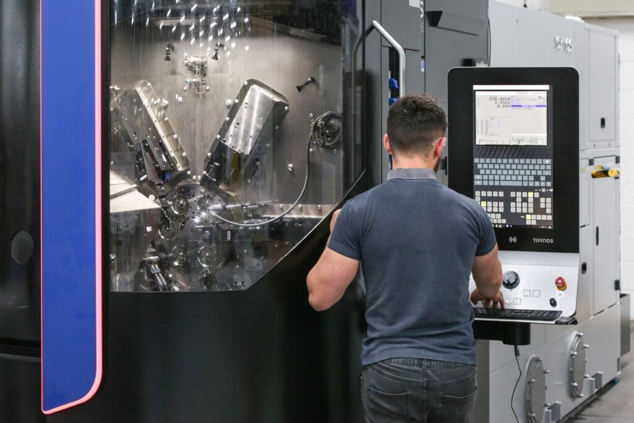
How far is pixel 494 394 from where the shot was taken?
637cm

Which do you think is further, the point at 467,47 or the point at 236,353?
the point at 467,47

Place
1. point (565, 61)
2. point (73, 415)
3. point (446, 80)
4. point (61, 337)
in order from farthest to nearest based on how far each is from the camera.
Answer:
point (565, 61)
point (446, 80)
point (73, 415)
point (61, 337)

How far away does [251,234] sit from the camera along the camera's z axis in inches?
183

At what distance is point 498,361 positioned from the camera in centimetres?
644

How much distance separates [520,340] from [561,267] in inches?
15.8

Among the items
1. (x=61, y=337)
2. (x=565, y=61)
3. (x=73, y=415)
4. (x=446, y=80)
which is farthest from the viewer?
(x=565, y=61)

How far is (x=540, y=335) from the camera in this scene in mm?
7083

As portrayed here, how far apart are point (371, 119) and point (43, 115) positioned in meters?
1.51

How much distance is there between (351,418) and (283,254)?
25.5 inches

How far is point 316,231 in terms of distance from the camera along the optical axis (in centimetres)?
468

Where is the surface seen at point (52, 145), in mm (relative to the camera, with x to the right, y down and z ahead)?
(-605, -150, 3590)

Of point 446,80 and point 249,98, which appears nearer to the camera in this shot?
point 249,98

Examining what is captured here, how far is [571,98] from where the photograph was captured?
5046 millimetres

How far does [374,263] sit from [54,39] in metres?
0.95

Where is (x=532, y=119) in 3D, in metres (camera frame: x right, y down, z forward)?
(0.70, -0.30, 5.07)

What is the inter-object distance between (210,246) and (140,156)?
0.33 m

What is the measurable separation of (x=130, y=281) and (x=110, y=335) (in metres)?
0.19

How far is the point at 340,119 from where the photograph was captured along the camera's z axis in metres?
4.85

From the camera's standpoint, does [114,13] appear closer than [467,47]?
Yes

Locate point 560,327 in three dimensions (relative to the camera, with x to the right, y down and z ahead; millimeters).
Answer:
(1158, 554, 7465)

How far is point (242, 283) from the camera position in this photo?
4561 millimetres

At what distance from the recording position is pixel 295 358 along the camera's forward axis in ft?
15.4
